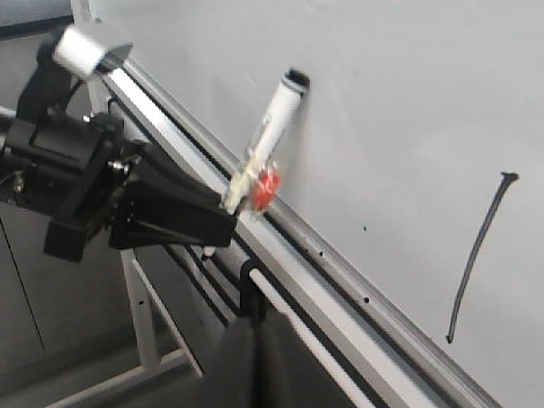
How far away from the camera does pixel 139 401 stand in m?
1.307

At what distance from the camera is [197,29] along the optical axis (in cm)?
45.8

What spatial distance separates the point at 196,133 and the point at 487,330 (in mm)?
337

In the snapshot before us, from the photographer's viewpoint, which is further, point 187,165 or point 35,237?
point 35,237

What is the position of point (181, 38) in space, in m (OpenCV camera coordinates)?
(-0.079, -0.144, 0.496)

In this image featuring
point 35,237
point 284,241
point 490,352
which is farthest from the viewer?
point 35,237

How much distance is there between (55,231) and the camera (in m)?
0.282

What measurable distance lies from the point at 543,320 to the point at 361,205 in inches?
4.58

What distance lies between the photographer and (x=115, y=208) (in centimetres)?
33.3

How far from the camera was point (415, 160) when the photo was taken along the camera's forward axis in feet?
0.884

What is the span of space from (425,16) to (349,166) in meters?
0.100

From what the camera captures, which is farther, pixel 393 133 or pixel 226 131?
pixel 226 131

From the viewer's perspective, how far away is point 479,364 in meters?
0.274

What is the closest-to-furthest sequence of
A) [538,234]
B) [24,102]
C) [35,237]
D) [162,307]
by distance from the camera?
[538,234]
[24,102]
[162,307]
[35,237]

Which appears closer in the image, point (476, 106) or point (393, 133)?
point (476, 106)

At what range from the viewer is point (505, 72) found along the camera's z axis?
213 mm

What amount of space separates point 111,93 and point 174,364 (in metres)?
0.752

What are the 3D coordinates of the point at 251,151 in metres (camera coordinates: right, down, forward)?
(-0.013, -0.033, 0.350)

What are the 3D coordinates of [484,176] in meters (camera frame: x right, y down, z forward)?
(0.087, -0.011, 0.236)

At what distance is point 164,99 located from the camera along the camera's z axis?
58.8cm

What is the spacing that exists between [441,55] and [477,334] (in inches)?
5.09

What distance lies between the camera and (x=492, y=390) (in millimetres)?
272

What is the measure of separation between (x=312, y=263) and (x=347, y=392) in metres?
0.095
